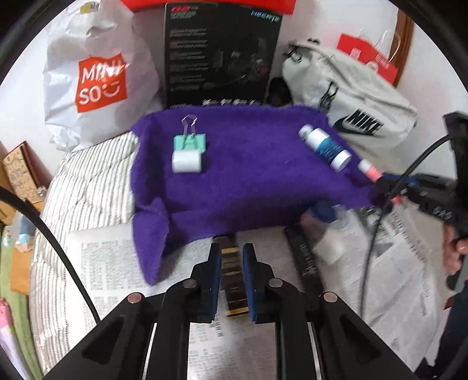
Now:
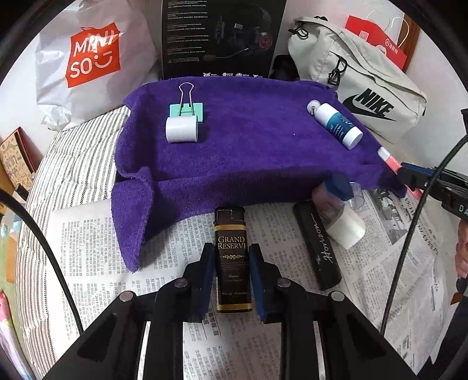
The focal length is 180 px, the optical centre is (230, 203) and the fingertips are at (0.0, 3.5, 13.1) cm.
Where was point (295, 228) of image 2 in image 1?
[285, 248]
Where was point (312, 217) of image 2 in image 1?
[300, 238]
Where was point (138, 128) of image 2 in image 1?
[149, 160]
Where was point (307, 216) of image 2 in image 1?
[295, 238]
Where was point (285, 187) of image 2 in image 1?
[277, 213]
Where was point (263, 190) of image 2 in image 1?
[257, 218]
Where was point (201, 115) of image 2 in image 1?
[203, 146]
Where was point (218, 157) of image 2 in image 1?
[218, 186]
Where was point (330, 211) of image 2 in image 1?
[315, 232]
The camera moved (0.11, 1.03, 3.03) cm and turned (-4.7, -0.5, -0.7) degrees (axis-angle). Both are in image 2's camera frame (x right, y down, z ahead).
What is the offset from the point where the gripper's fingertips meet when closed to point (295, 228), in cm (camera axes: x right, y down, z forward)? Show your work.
Match in image 1: (285, 248)
Lens distortion: small
Without the rotation = (285, 248) rotated by (4.7, 0.5, 0.7) degrees = (285, 233)
Disparity in x = 285 − 295 = -10 px
Pixels from centre = 285 − 230 = 55 px
Depth = (focal length × move right − pixels from centre × move ahead) / disparity = (180 × 0.11 − 55 × 3.03) / (-10) = (19.8 − 166.65) / (-10) = -146.85 / (-10) = 14.7 cm
Right of the camera ≈ 5.6 cm
Down from the camera ≈ 2.2 cm
From the fingertips = (right, down, depth) − fingertips = (5.6, 2.2, 14.7) − (0.0, 3.5, 13.1) = (5.6, -1.3, 1.6) cm
If I closed now, would that point be between the fingertips? no
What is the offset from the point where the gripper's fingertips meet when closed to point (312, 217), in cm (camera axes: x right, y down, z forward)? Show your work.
Match in image 1: (300, 238)
Lens distortion: too large to triangulate
Depth by eye ≈ 14.4 cm
Right of the camera ≈ 7.1 cm
Down from the camera ≈ 1.1 cm
From the fingertips = (right, down, depth) − fingertips = (7.1, 1.1, 14.4) − (0.0, 3.5, 13.1) = (7.1, -2.4, 1.3) cm
If I closed now, would that point be between the fingertips? no
